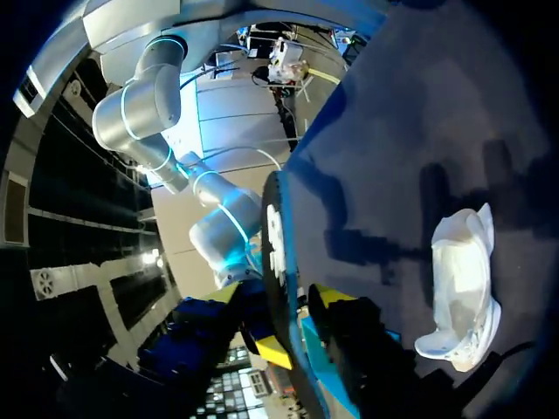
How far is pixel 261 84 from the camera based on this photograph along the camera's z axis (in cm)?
216.2

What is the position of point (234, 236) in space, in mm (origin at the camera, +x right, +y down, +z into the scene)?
(-86, 44, 360)

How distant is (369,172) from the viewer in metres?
0.368

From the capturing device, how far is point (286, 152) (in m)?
2.305

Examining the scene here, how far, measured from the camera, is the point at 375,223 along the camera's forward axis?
1.260 ft

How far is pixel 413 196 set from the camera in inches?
10.59

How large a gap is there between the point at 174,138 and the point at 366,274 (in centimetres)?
187.9

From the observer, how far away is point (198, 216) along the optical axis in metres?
1.922

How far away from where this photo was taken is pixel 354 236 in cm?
46.8

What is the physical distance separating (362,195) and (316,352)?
64.5 cm

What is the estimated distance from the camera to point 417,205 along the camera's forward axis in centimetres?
26.4

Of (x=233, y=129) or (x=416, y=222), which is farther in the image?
(x=233, y=129)

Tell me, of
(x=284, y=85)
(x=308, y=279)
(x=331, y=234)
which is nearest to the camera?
(x=331, y=234)

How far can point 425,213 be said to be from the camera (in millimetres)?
248

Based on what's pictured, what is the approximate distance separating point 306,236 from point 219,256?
0.487m

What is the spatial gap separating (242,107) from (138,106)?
2.421m

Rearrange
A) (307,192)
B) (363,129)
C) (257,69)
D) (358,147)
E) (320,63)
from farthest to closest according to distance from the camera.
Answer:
(257,69), (320,63), (307,192), (358,147), (363,129)

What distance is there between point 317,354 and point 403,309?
481mm

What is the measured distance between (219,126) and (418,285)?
2.479m

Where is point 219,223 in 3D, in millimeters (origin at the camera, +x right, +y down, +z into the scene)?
(-116, 20, 357)

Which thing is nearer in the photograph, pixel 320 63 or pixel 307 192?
pixel 307 192

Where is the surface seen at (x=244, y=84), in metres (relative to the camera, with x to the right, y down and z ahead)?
(-0.499, -1.970, 2.272)

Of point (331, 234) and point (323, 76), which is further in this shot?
point (323, 76)
